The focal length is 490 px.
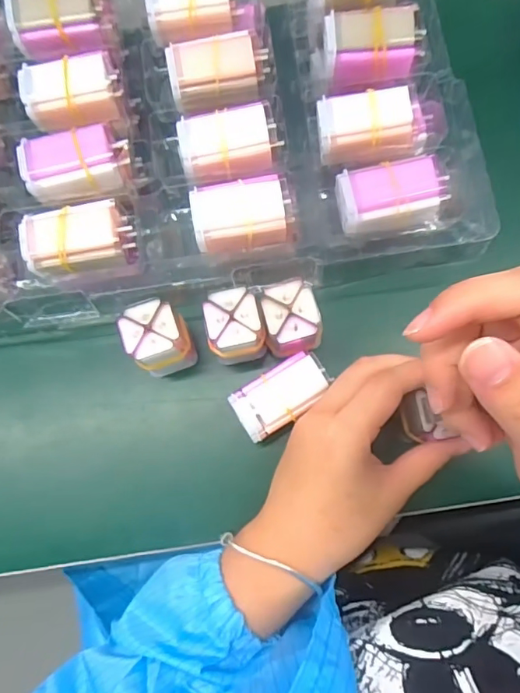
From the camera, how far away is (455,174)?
11.72 inches

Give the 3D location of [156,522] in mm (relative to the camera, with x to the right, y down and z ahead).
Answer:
(-66, 113, 313)

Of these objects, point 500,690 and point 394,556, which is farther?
point 394,556

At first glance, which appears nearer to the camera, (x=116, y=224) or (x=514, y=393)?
(x=514, y=393)

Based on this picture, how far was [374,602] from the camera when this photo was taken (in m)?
0.296

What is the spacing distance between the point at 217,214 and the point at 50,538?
0.232 meters

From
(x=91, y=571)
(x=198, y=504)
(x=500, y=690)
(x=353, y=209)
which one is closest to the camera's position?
(x=500, y=690)

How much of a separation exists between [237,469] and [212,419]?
0.038 m

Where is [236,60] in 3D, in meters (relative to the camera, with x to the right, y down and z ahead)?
(-0.015, -0.179, 0.306)

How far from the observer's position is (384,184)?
0.946ft

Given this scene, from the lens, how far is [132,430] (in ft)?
1.081

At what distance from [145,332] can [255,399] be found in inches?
3.08

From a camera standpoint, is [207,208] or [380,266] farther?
[380,266]

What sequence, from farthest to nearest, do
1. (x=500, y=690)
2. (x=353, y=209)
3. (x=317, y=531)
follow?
(x=353, y=209)
(x=317, y=531)
(x=500, y=690)

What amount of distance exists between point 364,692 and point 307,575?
7.1 centimetres

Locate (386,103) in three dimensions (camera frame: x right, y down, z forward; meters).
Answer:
(0.076, -0.145, 0.292)

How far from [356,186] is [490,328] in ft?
0.453

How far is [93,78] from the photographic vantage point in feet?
1.026

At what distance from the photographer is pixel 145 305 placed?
0.291 m

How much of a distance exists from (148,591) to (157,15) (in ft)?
1.182

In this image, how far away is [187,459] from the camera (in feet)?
1.074

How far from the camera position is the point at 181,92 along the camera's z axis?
307 millimetres

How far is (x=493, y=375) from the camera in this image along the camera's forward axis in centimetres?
15.9
